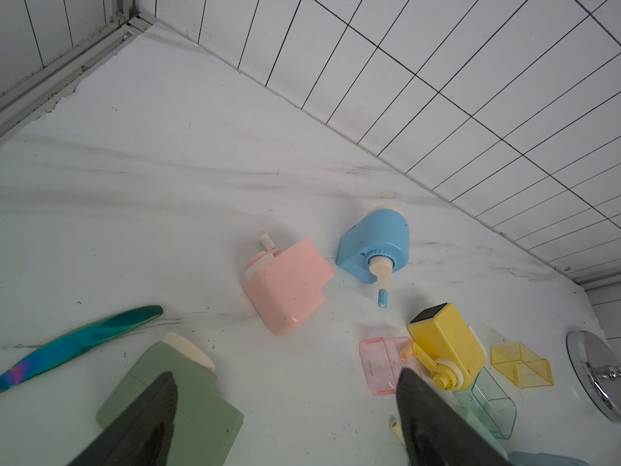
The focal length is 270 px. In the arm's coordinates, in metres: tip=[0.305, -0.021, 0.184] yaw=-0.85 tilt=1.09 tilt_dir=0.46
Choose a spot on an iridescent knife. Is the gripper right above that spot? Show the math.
Iridescent knife: pixel (48, 352)
Where the gripper would land: (202, 393)
Gap right in the picture ≈ -0.104 m
Gap up in the picture ≈ 0.024 m
Picture right, in the arm's axes = (cos(yaw), sin(yaw)) = (cos(-0.85), sin(-0.85)) = (0.660, -0.751)
Picture up, in the arm's axes = (-sin(yaw), cos(yaw)) = (0.751, 0.660)
Move = gap right * picture right + gap up * picture up = -0.104 * (0.660, -0.751) + 0.024 * (0.751, 0.660) = (-0.051, 0.094) m
Goal = tip + move = (0.305, -0.021) + (-0.051, 0.094) = (0.254, 0.073) m
Distance to move = sqrt((-0.051)^2 + 0.094^2) = 0.107 m
Lined up (within 0.02 m)? 0.107 >= 0.02, so no
